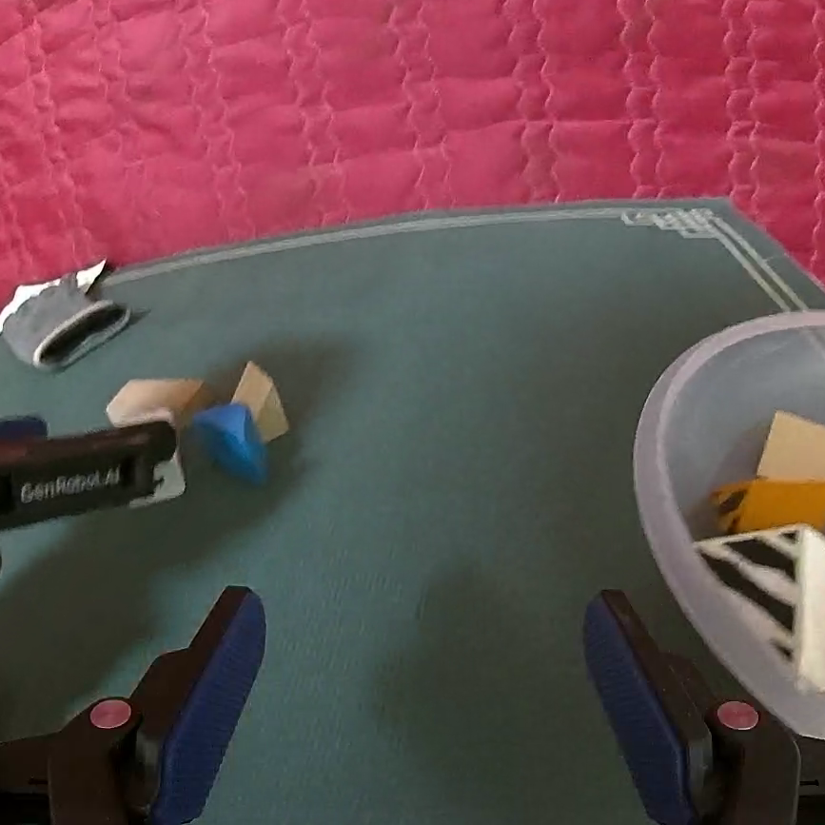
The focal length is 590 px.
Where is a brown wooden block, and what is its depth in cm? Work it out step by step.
Position in the image: (257, 392)
Edge pixels: (241, 376), (285, 432)
Apparent size = sqrt((285 - 241)^2 + (432 - 376)^2) = 71 px
True size: about 3.4 cm
Distance = focal length * true size / apparent size = 590 * 3.4 / 71 = 28.3 cm
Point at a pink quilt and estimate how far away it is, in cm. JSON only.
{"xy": [162, 27], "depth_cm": 42.2}
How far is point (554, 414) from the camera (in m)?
0.256
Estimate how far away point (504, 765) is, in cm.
13.9
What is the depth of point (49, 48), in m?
0.426
